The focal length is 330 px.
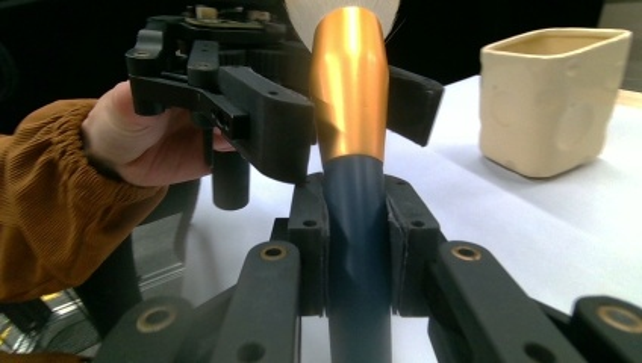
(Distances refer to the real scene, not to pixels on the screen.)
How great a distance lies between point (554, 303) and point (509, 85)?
0.17 meters

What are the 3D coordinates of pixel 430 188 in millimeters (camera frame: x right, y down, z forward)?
(105, 7, 313)

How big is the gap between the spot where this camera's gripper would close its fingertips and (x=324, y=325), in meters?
0.13

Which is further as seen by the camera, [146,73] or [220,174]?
[220,174]

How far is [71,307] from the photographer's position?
1235 mm

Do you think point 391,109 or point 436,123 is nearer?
point 391,109

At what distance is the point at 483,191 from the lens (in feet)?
0.95

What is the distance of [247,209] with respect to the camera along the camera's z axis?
0.35 meters

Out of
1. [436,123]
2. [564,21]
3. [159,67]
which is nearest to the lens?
[159,67]

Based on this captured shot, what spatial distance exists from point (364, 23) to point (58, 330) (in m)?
1.52

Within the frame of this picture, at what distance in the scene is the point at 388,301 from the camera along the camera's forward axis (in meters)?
0.07

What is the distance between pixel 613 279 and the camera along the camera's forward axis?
7.63 inches

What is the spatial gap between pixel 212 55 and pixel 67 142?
0.496ft

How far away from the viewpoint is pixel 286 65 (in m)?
0.17

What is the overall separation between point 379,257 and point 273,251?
0.02 meters

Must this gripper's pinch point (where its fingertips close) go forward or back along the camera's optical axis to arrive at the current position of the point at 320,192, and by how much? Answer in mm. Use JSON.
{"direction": "back", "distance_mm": 32}

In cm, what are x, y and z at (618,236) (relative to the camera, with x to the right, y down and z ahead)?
(20.0, 3.8, 21.9)

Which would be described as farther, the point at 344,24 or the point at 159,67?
the point at 159,67

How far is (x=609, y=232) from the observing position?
224 mm

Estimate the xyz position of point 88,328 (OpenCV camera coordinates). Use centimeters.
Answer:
(-80.5, 51.6, 113.4)

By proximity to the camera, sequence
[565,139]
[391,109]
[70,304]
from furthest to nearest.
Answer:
[70,304] > [565,139] > [391,109]

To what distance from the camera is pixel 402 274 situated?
7.1cm

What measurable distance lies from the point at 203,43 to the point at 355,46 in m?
0.07

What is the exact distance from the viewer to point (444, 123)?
43.4 cm

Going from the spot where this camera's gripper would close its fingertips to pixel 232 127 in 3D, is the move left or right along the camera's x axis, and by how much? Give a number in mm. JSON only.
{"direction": "left", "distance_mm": 32}

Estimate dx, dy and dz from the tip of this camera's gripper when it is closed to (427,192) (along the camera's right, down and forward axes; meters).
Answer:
(0.092, 0.005, 0.195)
